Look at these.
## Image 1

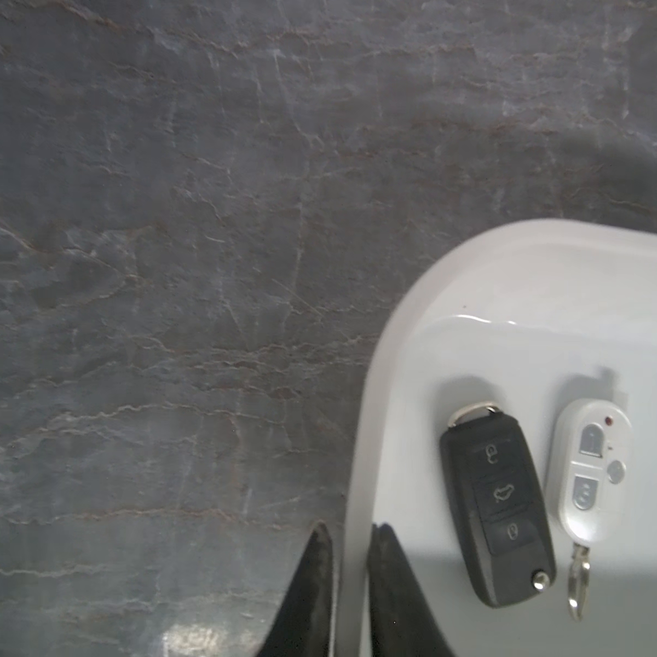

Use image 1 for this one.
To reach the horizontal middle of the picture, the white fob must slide left.
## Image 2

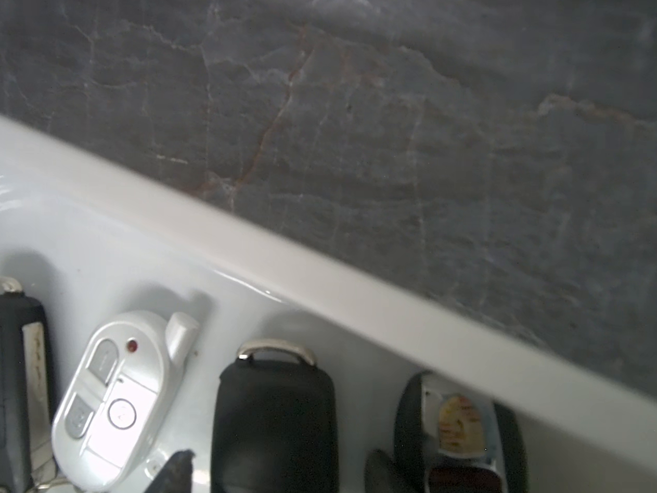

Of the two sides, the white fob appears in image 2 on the left.
